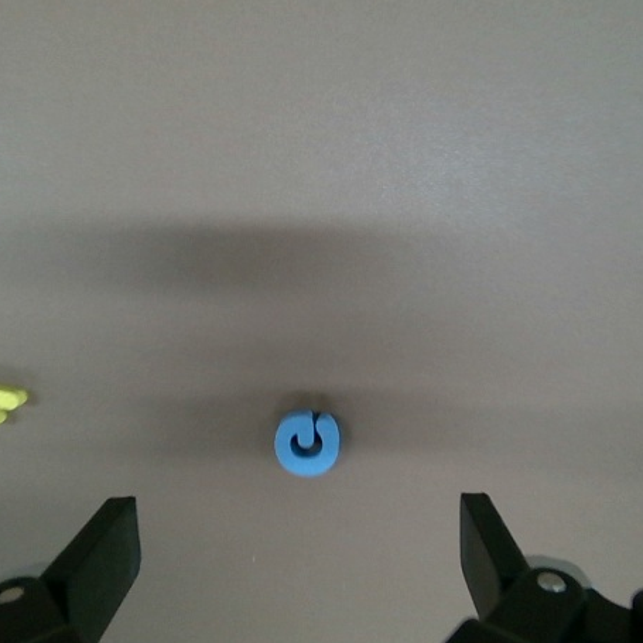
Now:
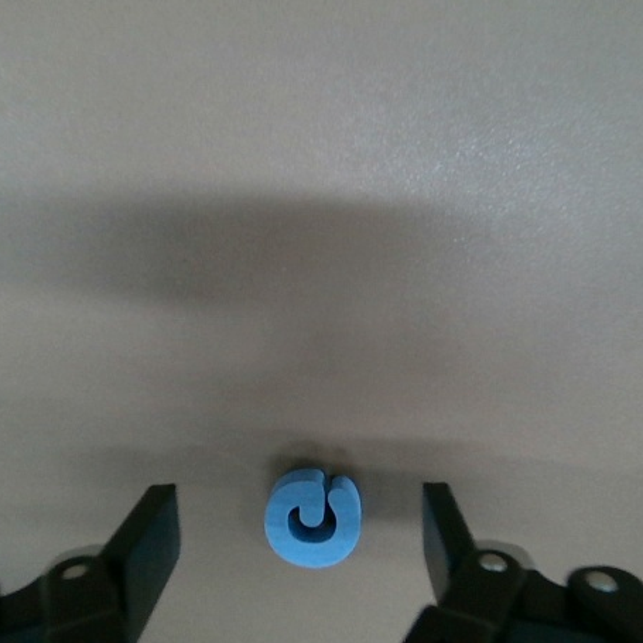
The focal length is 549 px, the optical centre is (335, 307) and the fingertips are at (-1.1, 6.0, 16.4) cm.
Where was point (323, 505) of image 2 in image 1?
[313, 432]
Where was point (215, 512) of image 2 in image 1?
[237, 437]
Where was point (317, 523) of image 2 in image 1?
[309, 445]
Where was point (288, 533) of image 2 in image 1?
[291, 453]
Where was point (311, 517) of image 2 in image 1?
[305, 441]
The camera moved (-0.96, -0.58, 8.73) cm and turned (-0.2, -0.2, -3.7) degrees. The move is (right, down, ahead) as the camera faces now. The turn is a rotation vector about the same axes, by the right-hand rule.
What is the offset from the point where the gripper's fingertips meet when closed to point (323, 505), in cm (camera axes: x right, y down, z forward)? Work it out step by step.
Match in image 1: (313, 432)
Lens distortion: small
Without the rotation = (313, 432) rotated by (0.2, 0.2, 3.7) degrees = (307, 428)
Shift in y = 428 - 505 = -77 px
Pixels from centre = 428 - 307 = 121 px
Depth = (focal length * move down - pixels from centre * move ahead) / shift = (549 * (-0.58) - 121 * 8.73) / (-77) = (-318.42 - 1056.33) / (-77) = -1374.75 / (-77) = 17.9 cm
Right of the camera = (x - centre x) * depth / focal length = (323 - 335) * 17.9 / 549 = -0.4 cm
Down from the camera = (y - centre y) * depth / focal length = (505 - 307) * 17.9 / 549 = 6.5 cm
From the fingertips = (right, down, depth) - fingertips = (-0.4, 6.5, 17.9) - (-1.1, 6.0, 16.4) = (0.7, 0.5, 1.5) cm
Between the fingers? maybe
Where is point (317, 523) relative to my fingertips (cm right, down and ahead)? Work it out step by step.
Match in image 1: (309, 445)
Lens distortion: small
Without the rotation = (309, 445) rotated by (0.2, 0.2, 3.7) degrees = (302, 441)
Shift in y = 441 - 523 = -82 px
Pixels from centre = 441 - 307 = 134 px
Depth = (focal length * move down - pixels from centre * move ahead) / shift = (549 * (-0.58) - 134 * 8.73) / (-82) = (-318.42 - 1169.82) / (-82) = -1488.24 / (-82) = 18.1 cm
Right of the camera = (x - centre x) * depth / focal length = (317 - 335) * 18.1 / 549 = -0.6 cm
Down from the camera = (y - centre y) * depth / focal length = (523 - 307) * 18.1 / 549 = 7.1 cm
From the fingertips = (right, down, depth) - fingertips = (-0.6, 7.1, 18.1) - (-1.1, 6.0, 16.4) = (0.5, 1.1, 1.7) cm
Between the fingers? no
